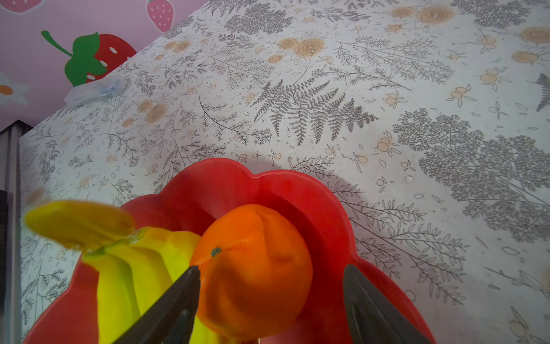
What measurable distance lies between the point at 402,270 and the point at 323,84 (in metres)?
0.210

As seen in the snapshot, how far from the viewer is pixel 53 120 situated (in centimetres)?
39.9

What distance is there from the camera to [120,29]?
0.466 meters

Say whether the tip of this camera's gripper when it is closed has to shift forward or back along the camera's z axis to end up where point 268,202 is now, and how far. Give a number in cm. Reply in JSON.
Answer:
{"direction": "forward", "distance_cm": 6.5}

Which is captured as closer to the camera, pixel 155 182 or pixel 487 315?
pixel 487 315

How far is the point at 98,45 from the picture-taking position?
0.456 meters

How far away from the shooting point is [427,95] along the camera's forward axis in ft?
0.690

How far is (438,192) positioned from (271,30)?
35.0 cm

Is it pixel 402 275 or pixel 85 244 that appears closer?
pixel 85 244

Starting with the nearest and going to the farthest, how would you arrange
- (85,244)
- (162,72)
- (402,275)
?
1. (85,244)
2. (402,275)
3. (162,72)

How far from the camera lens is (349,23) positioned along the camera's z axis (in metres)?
0.307

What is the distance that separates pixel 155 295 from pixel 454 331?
0.192m

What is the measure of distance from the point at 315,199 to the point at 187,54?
39.7cm

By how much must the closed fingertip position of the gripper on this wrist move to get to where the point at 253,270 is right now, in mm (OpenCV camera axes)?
(-9, 3, 11)

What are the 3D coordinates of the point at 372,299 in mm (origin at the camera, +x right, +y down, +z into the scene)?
(37, 45, 70)

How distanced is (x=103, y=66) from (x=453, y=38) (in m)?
0.693

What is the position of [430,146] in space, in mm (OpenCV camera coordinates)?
(151, -18, 183)

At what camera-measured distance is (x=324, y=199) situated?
0.133 meters

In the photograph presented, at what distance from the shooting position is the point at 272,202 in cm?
15.9

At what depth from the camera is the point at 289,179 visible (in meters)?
0.147

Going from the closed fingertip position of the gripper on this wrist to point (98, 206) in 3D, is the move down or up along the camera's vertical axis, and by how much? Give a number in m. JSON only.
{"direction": "up", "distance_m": 0.029}

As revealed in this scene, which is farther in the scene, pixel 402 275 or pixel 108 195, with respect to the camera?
pixel 108 195

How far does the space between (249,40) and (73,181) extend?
357mm

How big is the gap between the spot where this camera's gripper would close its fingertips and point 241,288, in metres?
0.020

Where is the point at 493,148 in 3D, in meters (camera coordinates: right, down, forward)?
(0.194, -0.014, 0.169)

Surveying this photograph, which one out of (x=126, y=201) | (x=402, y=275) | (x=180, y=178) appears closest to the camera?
(x=402, y=275)

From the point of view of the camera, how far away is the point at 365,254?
0.507 feet
